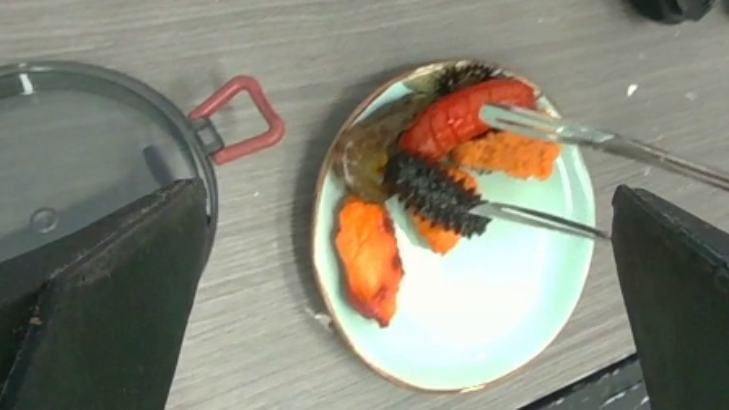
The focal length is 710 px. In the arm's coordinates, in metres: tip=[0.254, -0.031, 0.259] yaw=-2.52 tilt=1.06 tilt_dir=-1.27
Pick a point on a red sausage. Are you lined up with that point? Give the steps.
Red sausage: at (446, 124)
Where the gripper would land if lowered vertically: (180, 186)
Offset right in the picture ~ 0.138 m
Offset up in the picture ~ 0.035 m
Picture right, in the arm's axes = (cos(yaw), sin(yaw)) = (cos(-2.52), sin(-2.52)) = (-0.813, -0.582)
Picture up, in the arm's axes = (-sin(yaw), cos(yaw)) = (0.582, -0.813)
Move = offset right * picture right + offset up * picture up = 0.138 * (-0.813, -0.582) + 0.035 * (0.582, -0.813) = (-0.092, -0.109) m
New position = tip + move = (0.254, -0.031) + (-0.092, -0.109) = (0.162, -0.140) m
Distance to move = sqrt((-0.092)**2 + (-0.109)**2) = 0.143 m
Lined up (within 0.02 m)? 0.143 >= 0.02, so no
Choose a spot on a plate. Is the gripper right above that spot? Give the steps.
Plate: at (488, 295)
Where the gripper would land if lowered vertically: (180, 186)
Offset right in the picture ~ 0.191 m
Offset up in the picture ~ -0.069 m
Picture right, in the arm's axes = (cos(yaw), sin(yaw)) = (cos(-2.52), sin(-2.52)) = (-0.813, -0.582)
Picture up, in the arm's axes = (-sin(yaw), cos(yaw)) = (0.582, -0.813)
Move = offset right * picture right + offset up * picture up = 0.191 * (-0.813, -0.582) + (-0.069) * (0.582, -0.813) = (-0.195, -0.055) m
New position = tip + move = (0.254, -0.031) + (-0.195, -0.055) = (0.059, -0.086) m
Distance to move = sqrt((-0.195)**2 + (-0.055)**2) = 0.203 m
Lined up (within 0.02 m)? 0.203 >= 0.02, so no
